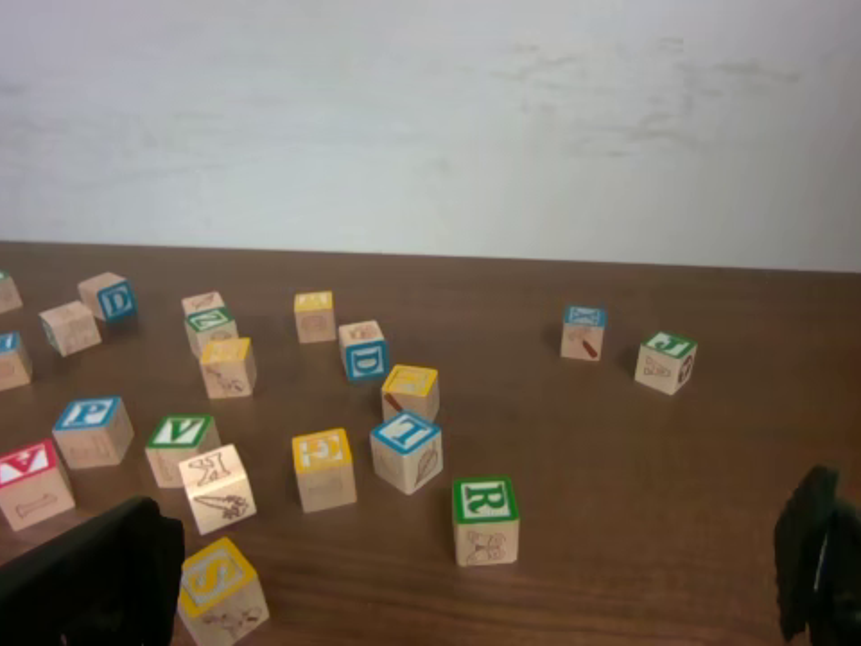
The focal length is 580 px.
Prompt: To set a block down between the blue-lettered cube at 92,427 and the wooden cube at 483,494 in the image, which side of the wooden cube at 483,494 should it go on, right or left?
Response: left

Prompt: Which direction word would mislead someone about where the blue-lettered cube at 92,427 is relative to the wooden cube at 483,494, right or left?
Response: right

